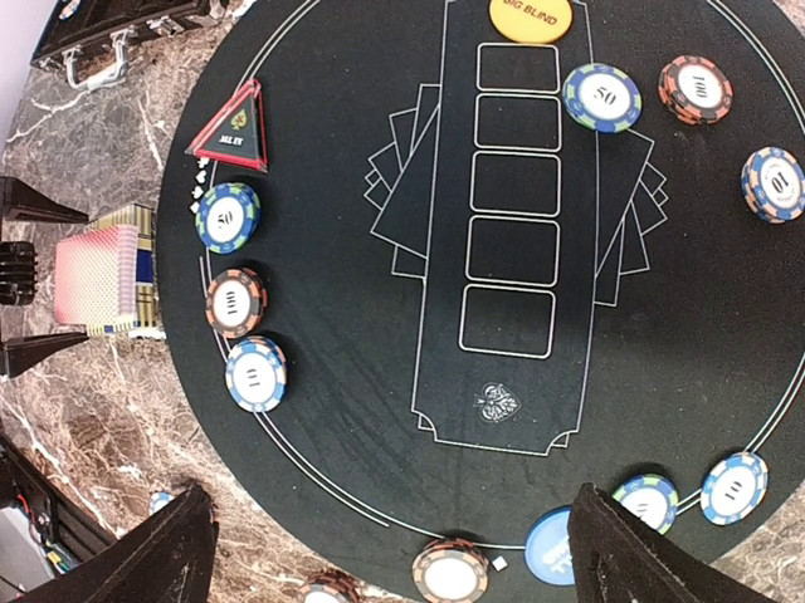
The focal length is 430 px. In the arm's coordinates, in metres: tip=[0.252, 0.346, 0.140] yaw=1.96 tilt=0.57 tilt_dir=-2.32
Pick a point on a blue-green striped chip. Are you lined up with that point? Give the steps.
Blue-green striped chip: pixel (600, 96)
Going straight down, the gripper lands at: (457, 417)
Gap right in the picture ≈ 0.082 m
Gap up in the picture ≈ 0.161 m
Picture right, in the arm's axes = (cos(yaw), sin(yaw)) = (cos(1.96), sin(1.96)) = (-0.379, 0.925)
Picture up, in the arm's axes = (-sin(yaw), cos(yaw)) = (-0.925, -0.379)
Move = gap right × picture right + gap up × picture up = 0.082 × (-0.379, 0.925) + 0.161 × (-0.925, -0.379) = (-0.180, 0.015) m
New position = tip + move = (0.252, 0.346) + (-0.180, 0.015) = (0.072, 0.361) m
Length of the move = √((-0.180)² + 0.015²) = 0.181 m
Lined up (within 0.02 m)? 0.181 ≥ 0.02, so no
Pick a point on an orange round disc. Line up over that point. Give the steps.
Orange round disc: pixel (528, 18)
Going straight down, the gripper lands at: (457, 417)
Gap right in the picture ≈ 0.052 m
Gap up in the picture ≈ 0.223 m
Picture right, in the arm's axes = (cos(yaw), sin(yaw)) = (cos(1.96), sin(1.96)) = (-0.379, 0.925)
Picture up, in the arm's axes = (-sin(yaw), cos(yaw)) = (-0.925, -0.379)
Move = gap right × picture right + gap up × picture up = 0.052 × (-0.379, 0.925) + 0.223 × (-0.925, -0.379) = (-0.226, -0.036) m
New position = tip + move = (0.252, 0.346) + (-0.226, -0.036) = (0.026, 0.310) m
Length of the move = √((-0.226)² + (-0.036)²) = 0.229 m
Already lined up (within 0.02 m)? 0.229 ≥ 0.02, so no
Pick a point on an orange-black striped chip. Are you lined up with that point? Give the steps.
Orange-black striped chip: pixel (696, 89)
Going straight down, the gripper lands at: (457, 417)
Gap right in the picture ≈ 0.139 m
Gap up in the picture ≈ 0.167 m
Picture right, in the arm's axes = (cos(yaw), sin(yaw)) = (cos(1.96), sin(1.96)) = (-0.379, 0.925)
Picture up, in the arm's axes = (-sin(yaw), cos(yaw)) = (-0.925, -0.379)
Move = gap right × picture right + gap up × picture up = 0.139 × (-0.379, 0.925) + 0.167 × (-0.925, -0.379) = (-0.207, 0.065) m
New position = tip + move = (0.252, 0.346) + (-0.207, 0.065) = (0.045, 0.411) m
Length of the move = √((-0.207)² + 0.065²) = 0.217 m
Lined up (within 0.02 m)? 0.217 ≥ 0.02, so no
